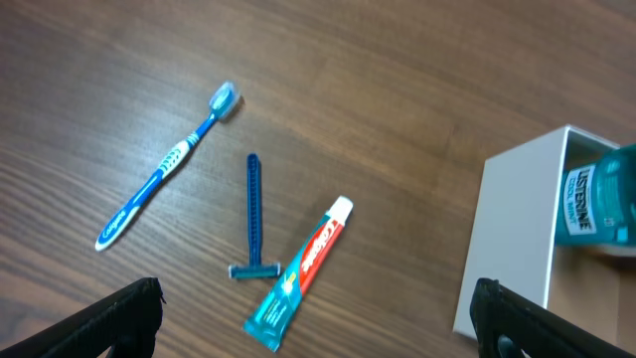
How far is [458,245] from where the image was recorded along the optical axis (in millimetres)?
332

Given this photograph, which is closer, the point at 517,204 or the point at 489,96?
the point at 517,204

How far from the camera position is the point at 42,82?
0.300m

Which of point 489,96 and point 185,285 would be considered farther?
point 489,96

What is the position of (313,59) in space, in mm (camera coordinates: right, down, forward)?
(-5, -133, 356)

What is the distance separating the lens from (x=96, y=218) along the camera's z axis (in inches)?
11.02

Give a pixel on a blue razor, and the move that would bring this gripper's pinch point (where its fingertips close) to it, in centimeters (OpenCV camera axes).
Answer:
[254, 219], offset (-5.7, 0.2, 20.2)

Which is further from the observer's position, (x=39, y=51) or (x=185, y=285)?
(x=39, y=51)

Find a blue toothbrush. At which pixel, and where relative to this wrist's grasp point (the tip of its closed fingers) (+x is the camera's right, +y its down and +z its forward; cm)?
(170, 163), offset (-13.3, -4.9, 19.6)

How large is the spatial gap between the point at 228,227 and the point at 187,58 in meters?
0.180

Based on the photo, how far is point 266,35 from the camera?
0.354 m

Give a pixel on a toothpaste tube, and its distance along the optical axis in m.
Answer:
[301,273], 0.282 m

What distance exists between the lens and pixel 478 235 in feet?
1.065

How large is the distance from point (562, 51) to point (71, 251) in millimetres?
603

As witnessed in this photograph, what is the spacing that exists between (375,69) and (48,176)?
0.338m

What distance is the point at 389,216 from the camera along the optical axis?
12.85 inches

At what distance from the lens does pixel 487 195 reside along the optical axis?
1.098 ft

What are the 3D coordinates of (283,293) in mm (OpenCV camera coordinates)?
(-30, 98, 279)

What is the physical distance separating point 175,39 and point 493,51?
0.377m

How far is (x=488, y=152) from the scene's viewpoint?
0.365 metres
